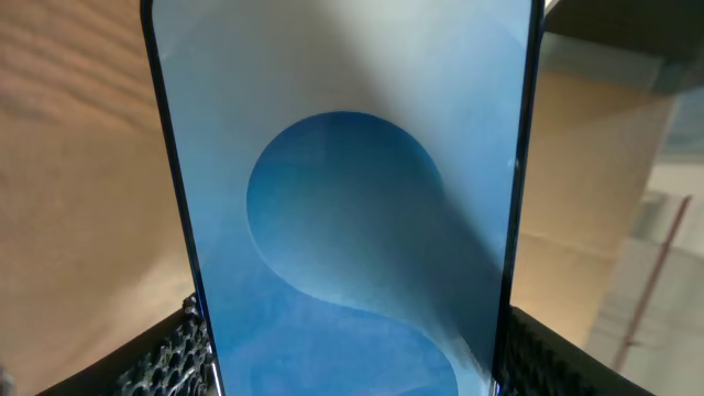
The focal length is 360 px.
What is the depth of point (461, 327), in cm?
8.7
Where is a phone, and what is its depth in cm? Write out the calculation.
Pixel: (345, 103)
Edge pixels: (177, 198), (519, 198)
Apparent size = 519 - 177 = 342 px
Real size: about 7.5 cm
Depth = focal length * real size / apparent size = 360 * 7.5 / 342 = 7.9 cm
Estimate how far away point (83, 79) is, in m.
0.23
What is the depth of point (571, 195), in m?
0.88
